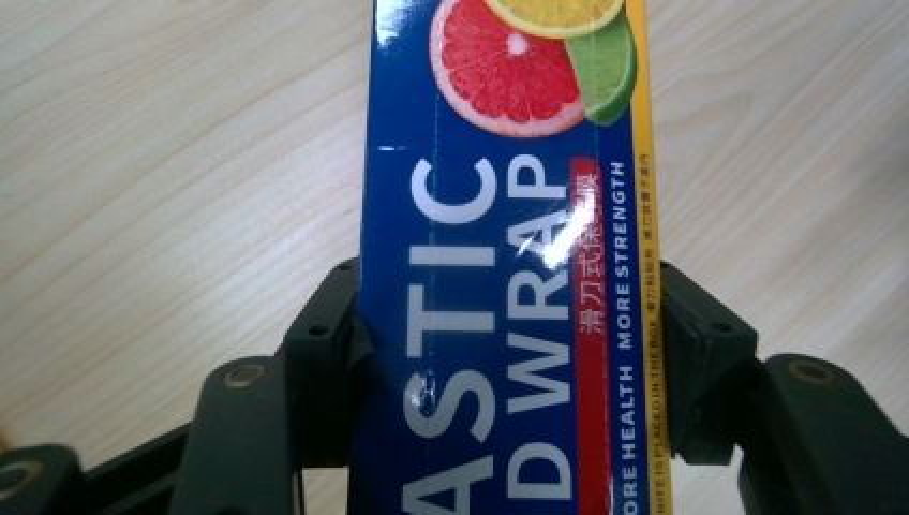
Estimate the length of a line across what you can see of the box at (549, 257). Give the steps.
Physical size ≈ 5.3 cm
Endpoints: (361, 257), (657, 257)
Apparent size = 657 - 361 = 296 px
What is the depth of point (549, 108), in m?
0.087
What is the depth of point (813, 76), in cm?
23.5
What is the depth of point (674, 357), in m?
0.078
